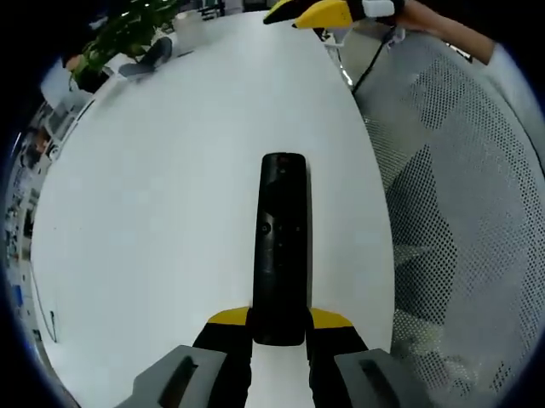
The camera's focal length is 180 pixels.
The long black remote control is roughly 3.4 cm across.
